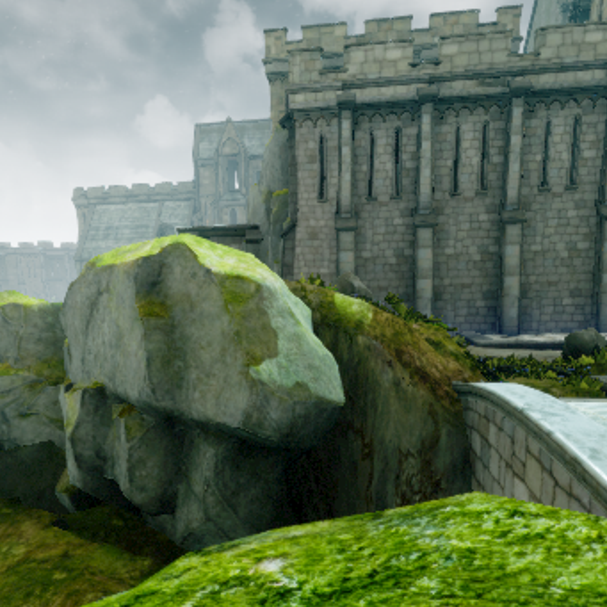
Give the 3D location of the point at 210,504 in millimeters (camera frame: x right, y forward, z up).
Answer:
(-1783, 10345, -3871)

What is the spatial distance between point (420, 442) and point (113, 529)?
23.9 ft

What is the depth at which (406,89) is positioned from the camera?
23374 millimetres

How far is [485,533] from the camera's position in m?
1.17

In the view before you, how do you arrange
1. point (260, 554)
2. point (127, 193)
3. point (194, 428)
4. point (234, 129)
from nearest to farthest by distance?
point (260, 554) → point (194, 428) → point (234, 129) → point (127, 193)

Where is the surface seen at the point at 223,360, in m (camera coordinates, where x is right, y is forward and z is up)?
(-1.41, 9.83, -1.03)

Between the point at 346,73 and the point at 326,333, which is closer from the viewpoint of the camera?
the point at 326,333

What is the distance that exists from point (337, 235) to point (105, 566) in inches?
629

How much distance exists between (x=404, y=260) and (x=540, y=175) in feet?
18.8

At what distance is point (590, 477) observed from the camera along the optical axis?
18.1 feet

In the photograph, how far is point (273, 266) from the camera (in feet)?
94.2

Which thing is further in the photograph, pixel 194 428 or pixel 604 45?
pixel 604 45

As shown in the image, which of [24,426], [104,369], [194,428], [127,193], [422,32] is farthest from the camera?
[127,193]

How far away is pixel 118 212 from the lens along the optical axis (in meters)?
75.0

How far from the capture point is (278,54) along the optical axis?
3579 centimetres

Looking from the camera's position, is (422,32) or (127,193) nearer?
(422,32)

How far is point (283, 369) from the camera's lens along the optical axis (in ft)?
32.4

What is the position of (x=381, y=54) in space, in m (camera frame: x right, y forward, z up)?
(2.77, 23.38, 8.90)

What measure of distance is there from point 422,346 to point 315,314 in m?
2.58

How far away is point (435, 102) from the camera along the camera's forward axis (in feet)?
76.0

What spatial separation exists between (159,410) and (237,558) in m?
9.57

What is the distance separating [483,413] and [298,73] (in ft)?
56.3

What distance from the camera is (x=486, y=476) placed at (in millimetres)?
10057
